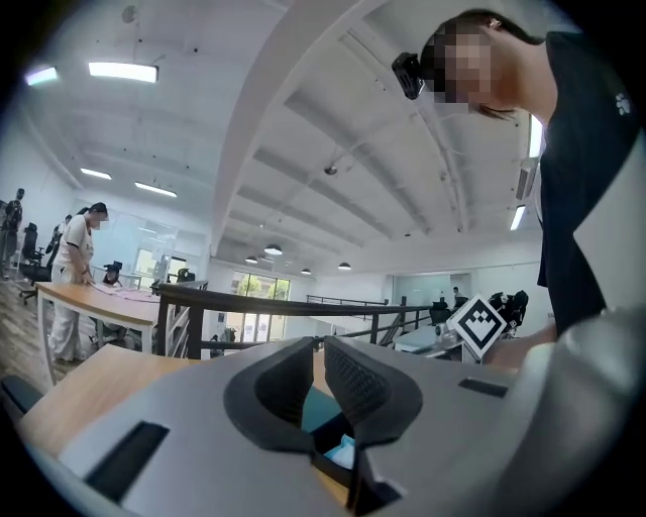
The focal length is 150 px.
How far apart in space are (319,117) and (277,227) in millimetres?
4614

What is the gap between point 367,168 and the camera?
8.907ft

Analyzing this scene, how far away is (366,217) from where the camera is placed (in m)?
4.947

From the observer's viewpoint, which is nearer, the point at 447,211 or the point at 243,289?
the point at 447,211

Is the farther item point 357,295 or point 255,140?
point 357,295

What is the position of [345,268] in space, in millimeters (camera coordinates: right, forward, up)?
(942, 6245, -362)

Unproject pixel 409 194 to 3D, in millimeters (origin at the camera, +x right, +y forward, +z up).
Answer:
(2259, 3513, 1704)

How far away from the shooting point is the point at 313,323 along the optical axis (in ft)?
25.710

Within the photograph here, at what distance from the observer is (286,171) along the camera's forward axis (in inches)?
126.28

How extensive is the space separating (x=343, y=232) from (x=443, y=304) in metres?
4.538

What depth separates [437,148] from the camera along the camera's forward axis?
1753 millimetres

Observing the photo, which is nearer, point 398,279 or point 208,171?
point 208,171

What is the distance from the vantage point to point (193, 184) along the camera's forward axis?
3.425m

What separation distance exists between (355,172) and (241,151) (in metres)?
2.767

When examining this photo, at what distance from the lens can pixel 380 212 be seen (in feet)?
15.387

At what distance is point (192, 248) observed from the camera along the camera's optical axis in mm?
5026

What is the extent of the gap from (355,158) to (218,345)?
3.202 metres

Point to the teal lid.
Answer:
(321, 412)
